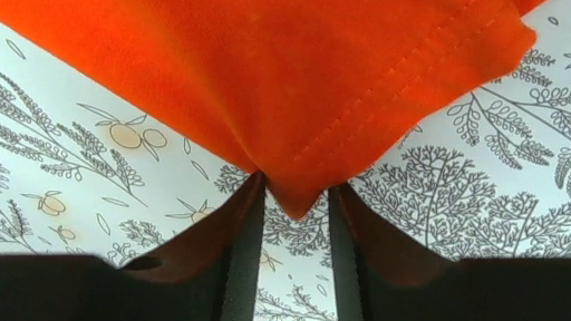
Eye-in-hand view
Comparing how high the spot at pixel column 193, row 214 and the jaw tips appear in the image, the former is lower.
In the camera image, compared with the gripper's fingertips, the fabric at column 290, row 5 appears higher.
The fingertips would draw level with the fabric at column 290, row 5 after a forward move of 1.4 cm.
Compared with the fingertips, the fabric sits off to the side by 0.1 cm left.
